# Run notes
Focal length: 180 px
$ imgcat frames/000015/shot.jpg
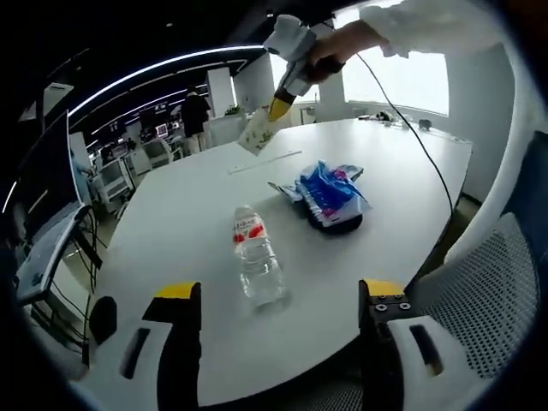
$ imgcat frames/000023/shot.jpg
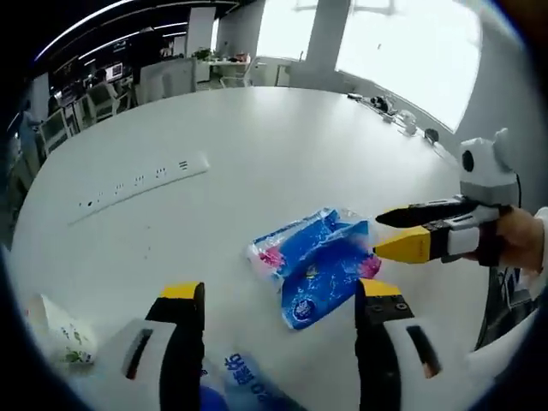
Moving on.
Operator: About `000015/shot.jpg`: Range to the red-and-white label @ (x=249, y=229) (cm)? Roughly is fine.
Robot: about 24 cm
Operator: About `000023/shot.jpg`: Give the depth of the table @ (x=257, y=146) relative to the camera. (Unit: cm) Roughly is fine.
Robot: about 34 cm
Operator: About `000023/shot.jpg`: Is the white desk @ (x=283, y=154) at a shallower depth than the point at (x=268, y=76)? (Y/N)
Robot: Y
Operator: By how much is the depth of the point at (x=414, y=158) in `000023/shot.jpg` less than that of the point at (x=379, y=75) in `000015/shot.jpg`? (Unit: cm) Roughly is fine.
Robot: 129 cm
